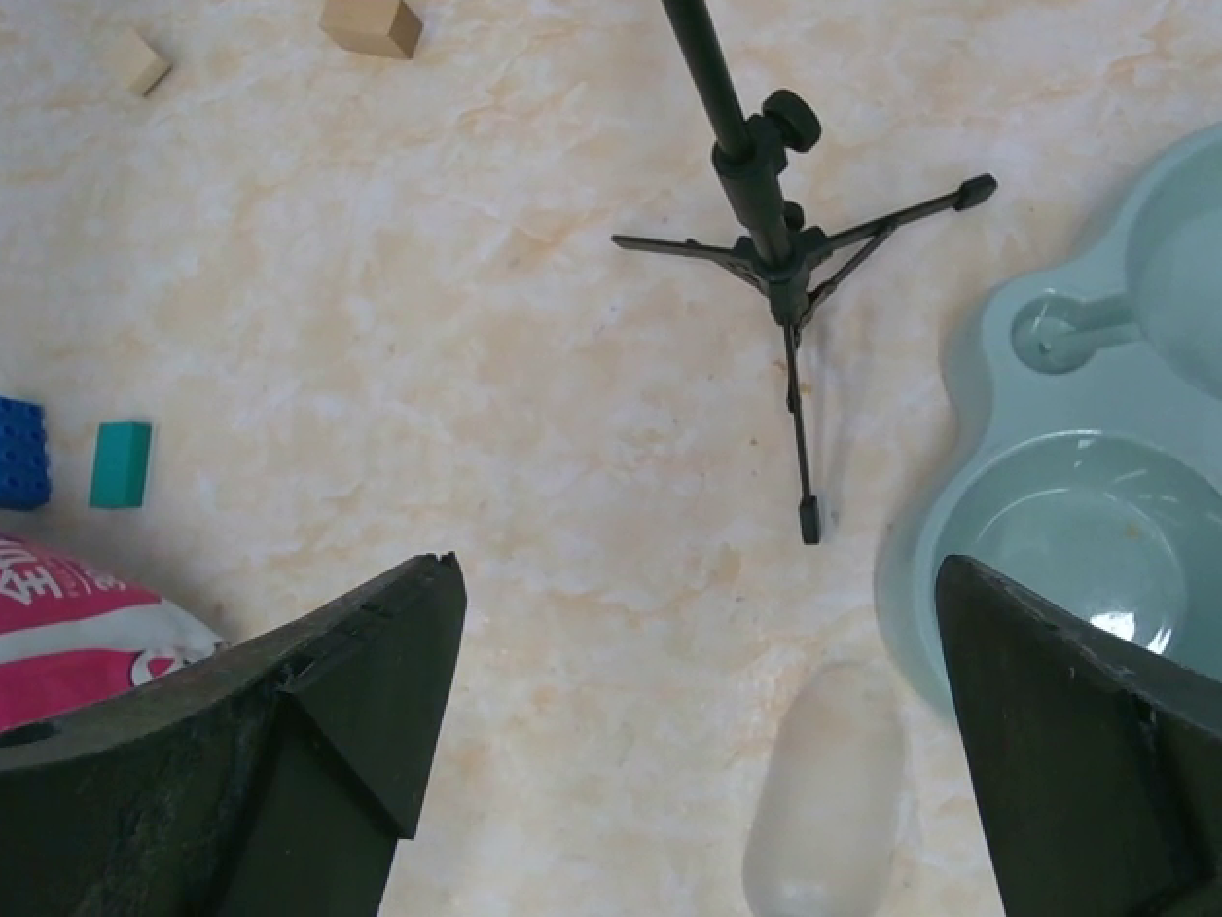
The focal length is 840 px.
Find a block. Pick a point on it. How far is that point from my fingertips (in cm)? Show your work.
Where the fingertips would meet: pixel (692, 572), depth ≈ 14.9 cm
Block: pixel (6, 450), depth ≈ 48.3 cm
Forward = object depth - fingertip depth = 48.3 - 14.9 = 33.4 cm
Right of the fingertips ≈ -40.8 cm
Down from the fingertips ≈ -2.3 cm
Distance = sqrt(forward^2 + right^2 + down^2) = sqrt(33.4^2 + (-40.8)^2 + (-2.3)^2) = 52.8 cm
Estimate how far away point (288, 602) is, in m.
0.45
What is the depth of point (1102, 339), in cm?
34.2
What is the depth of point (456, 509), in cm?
44.3
